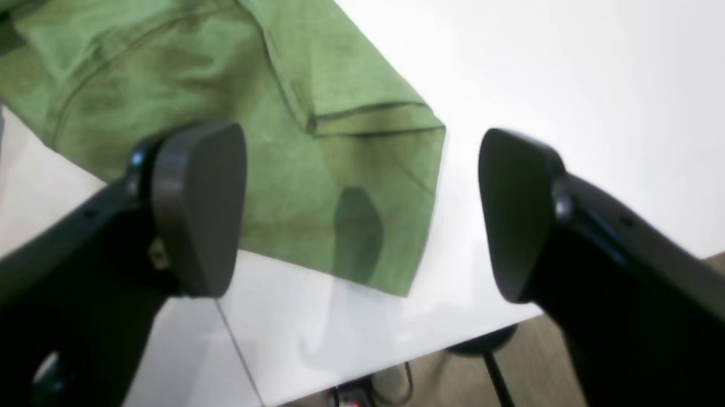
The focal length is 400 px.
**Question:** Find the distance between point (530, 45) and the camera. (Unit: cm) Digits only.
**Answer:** 19.9

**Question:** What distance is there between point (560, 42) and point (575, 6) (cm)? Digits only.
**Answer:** 1.8

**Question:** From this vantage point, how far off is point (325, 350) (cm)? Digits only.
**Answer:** 22.9

